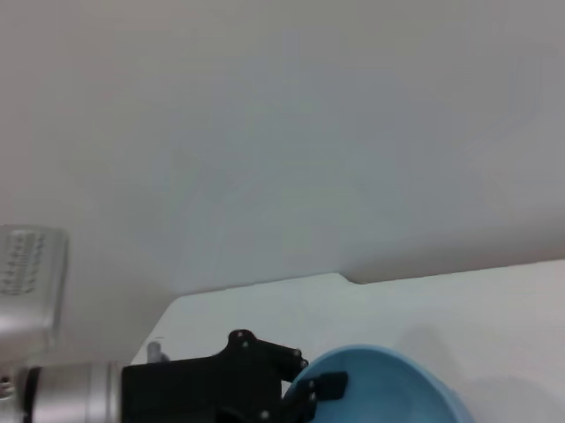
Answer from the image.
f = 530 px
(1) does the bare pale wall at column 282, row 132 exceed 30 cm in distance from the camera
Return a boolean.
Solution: true
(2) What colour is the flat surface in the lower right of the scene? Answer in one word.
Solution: White
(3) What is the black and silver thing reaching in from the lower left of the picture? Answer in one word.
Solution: Gripper
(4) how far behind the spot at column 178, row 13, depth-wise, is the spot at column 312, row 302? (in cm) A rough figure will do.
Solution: 18
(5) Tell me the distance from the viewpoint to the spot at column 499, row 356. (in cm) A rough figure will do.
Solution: 40
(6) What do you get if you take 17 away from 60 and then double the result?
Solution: Eighty-six (86)
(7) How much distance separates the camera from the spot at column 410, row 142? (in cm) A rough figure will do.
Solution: 44
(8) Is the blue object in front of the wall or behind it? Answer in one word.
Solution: Front
